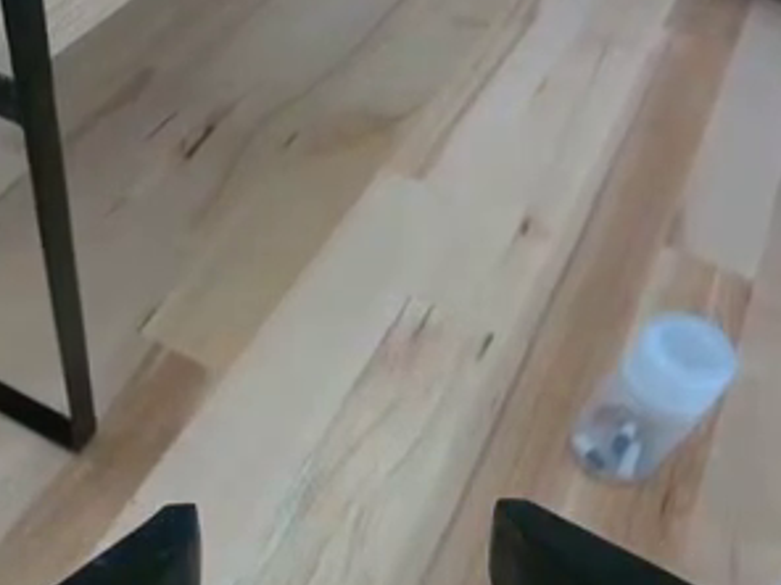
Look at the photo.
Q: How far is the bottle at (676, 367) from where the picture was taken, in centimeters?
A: About 27.5 centimeters.
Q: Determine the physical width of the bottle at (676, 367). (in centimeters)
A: About 3.1 centimeters.
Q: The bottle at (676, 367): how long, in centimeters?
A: About 6.8 centimeters.
